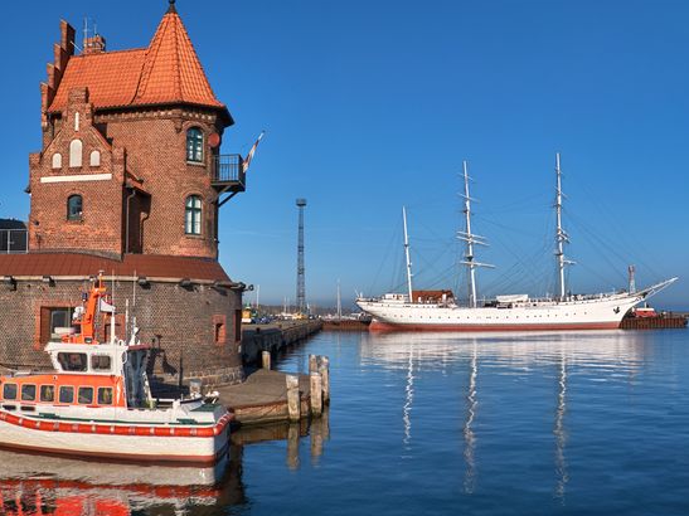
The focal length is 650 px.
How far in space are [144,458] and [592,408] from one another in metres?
23.2

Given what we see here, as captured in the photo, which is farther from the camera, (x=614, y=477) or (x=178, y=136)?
(x=178, y=136)

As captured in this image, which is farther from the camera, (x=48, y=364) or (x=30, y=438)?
(x=48, y=364)

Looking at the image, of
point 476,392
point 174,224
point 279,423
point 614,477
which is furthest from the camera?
point 476,392

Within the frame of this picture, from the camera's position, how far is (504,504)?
18509 mm

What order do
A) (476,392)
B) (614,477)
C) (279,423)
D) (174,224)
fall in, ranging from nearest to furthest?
(614,477) → (279,423) → (174,224) → (476,392)

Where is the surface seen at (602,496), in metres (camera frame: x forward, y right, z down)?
(19.20, 7.63, 7.05)

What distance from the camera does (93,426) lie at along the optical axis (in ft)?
69.7

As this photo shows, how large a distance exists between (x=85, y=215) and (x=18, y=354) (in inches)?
273

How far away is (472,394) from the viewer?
38.7 m

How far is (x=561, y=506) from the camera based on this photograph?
60.1 ft

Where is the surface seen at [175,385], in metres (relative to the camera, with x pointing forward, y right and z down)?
(29.04, -7.45, 5.65)

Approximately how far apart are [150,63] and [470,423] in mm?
24999

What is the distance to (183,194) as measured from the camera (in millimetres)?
33395

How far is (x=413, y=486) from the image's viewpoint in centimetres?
2021

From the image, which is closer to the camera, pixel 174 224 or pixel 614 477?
pixel 614 477

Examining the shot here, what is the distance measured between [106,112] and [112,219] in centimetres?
679

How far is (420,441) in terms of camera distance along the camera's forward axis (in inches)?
1041

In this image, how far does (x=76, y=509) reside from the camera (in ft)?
57.9

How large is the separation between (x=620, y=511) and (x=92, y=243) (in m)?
24.7

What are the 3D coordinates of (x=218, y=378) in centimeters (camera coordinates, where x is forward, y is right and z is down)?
(3114, -597, 571)

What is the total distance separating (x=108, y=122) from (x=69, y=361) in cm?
1622

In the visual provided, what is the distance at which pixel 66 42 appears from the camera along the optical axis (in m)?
37.8
